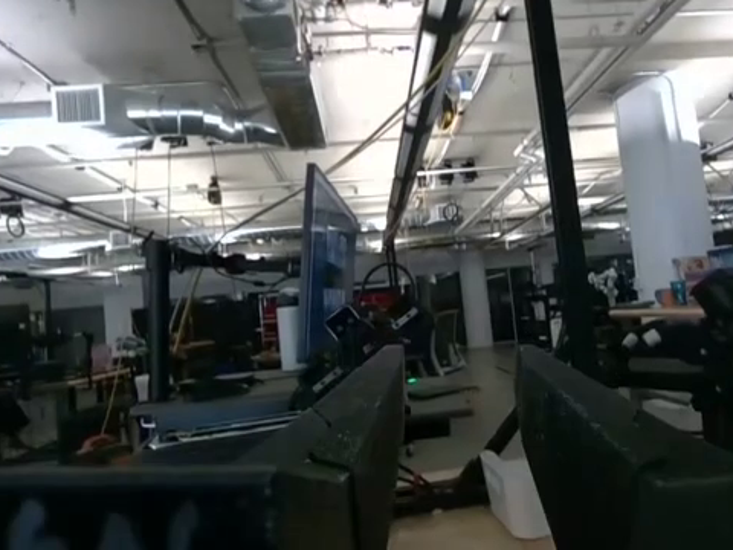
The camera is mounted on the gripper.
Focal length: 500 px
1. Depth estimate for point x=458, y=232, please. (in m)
~4.776m
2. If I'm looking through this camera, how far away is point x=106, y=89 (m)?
~3.018m
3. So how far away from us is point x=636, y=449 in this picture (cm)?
~5.9cm
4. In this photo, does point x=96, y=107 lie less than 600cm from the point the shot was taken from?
yes
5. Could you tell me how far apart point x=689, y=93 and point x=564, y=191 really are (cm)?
~333.0cm
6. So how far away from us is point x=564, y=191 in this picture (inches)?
~30.4in
